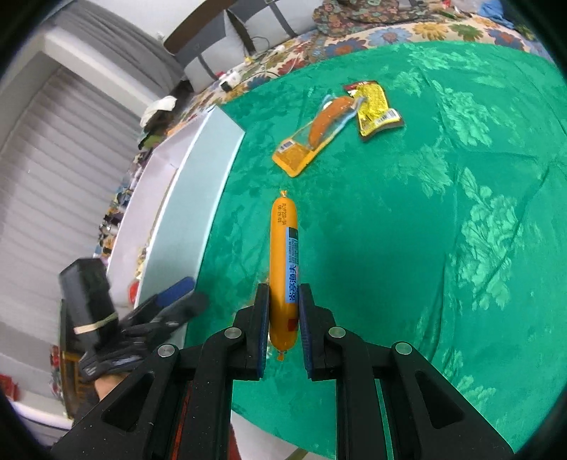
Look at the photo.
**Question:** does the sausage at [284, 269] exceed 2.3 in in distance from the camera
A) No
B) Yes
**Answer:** B)

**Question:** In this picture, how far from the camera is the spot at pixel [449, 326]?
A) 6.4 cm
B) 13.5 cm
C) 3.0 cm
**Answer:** B)

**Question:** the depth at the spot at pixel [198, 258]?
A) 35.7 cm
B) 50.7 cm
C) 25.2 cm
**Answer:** A)

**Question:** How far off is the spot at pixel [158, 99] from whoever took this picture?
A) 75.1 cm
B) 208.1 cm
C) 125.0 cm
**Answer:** C)

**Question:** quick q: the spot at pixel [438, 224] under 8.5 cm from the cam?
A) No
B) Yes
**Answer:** A)

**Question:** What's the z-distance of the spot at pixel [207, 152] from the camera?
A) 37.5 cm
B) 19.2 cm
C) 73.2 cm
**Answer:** A)

